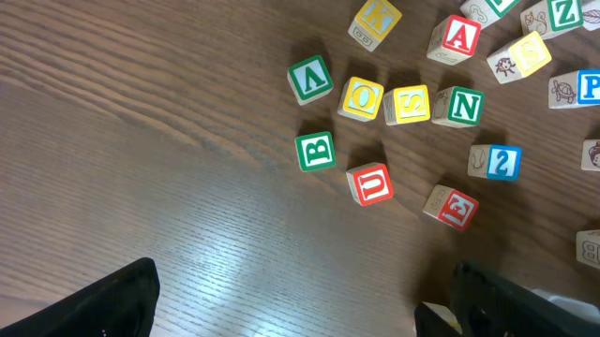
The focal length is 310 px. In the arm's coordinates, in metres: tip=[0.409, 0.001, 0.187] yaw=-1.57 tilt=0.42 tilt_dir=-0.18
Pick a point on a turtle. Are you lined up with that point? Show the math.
Turtle: pixel (563, 90)
Where the gripper would land: (285, 195)
Error right in the picture ≈ 0.256 m
Error up in the picture ≈ 0.101 m
Picture right, in the arm's axes = (cos(yaw), sin(yaw)) = (cos(-1.57), sin(-1.57)) = (0.001, -1.000)
Picture up, in the arm's axes = (-sin(yaw), cos(yaw)) = (1.000, 0.001)
Move = error right × picture right + error up × picture up = 0.256 × (0.001, -1.000) + 0.101 × (1.000, 0.001) = (0.101, -0.256) m
Target = tip + move = (0.409, 0.001) + (0.101, -0.256) = (0.510, -0.255) m
Distance to move = √(0.101² + (-0.256)²) = 0.275 m
Lined up (within 0.02 m)? 0.275 ≥ 0.02, so no
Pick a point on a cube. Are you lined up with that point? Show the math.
Cube: pixel (309, 79)
Where the gripper would land: (285, 195)
Error right in the picture ≈ 0.019 m
Error up in the picture ≈ 0.102 m
Picture right, in the arm's axes = (cos(yaw), sin(yaw)) = (cos(-1.57), sin(-1.57)) = (0.001, -1.000)
Picture up, in the arm's axes = (-sin(yaw), cos(yaw)) = (1.000, 0.001)
Move = error right × picture right + error up × picture up = 0.019 × (0.001, -1.000) + 0.102 × (1.000, 0.001) = (0.102, -0.019) m
Target = tip + move = (0.409, 0.001) + (0.102, -0.019) = (0.511, -0.018) m
Distance to move = √(0.102² + (-0.019)²) = 0.104 m
Lined up (within 0.02 m)? 0.104 ≥ 0.02, so no
